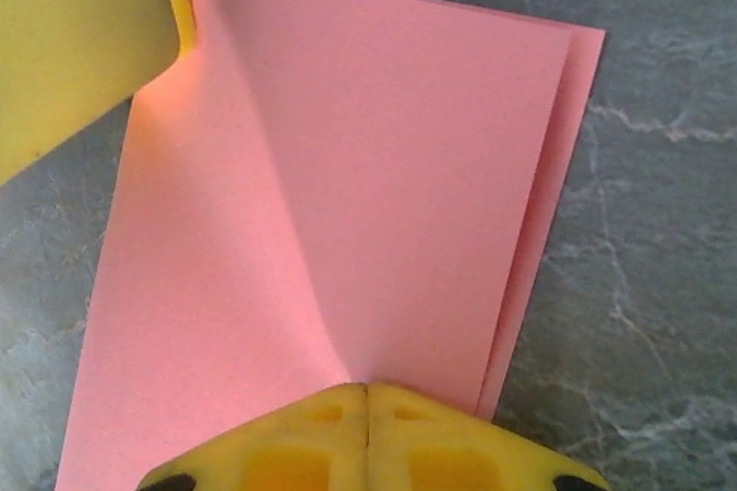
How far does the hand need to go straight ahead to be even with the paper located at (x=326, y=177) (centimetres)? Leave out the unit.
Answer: 1.5
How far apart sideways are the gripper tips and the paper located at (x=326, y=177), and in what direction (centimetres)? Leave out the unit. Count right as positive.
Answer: -0.8
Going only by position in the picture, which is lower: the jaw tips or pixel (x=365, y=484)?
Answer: pixel (x=365, y=484)
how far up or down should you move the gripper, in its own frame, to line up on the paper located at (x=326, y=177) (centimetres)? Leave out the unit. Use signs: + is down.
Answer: -3.4
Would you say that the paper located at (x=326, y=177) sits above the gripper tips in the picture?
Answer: yes
